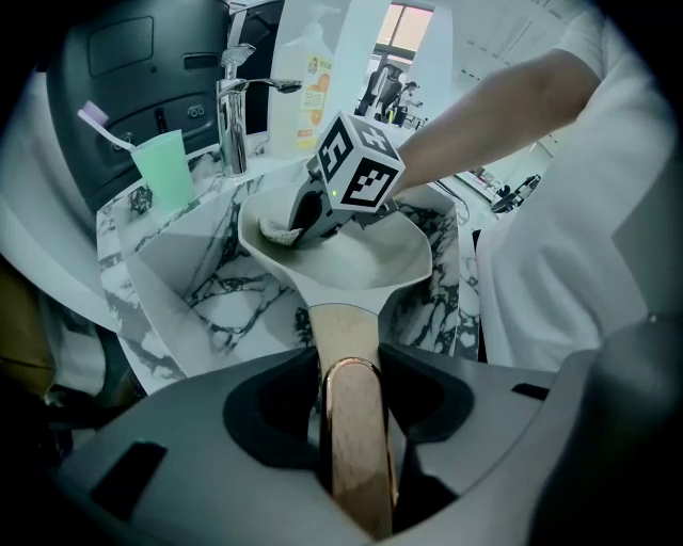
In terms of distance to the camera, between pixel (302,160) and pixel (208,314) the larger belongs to pixel (302,160).
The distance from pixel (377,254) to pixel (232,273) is 0.291 m.
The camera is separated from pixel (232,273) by 0.262 m.
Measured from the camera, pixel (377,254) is 0.344 m away.
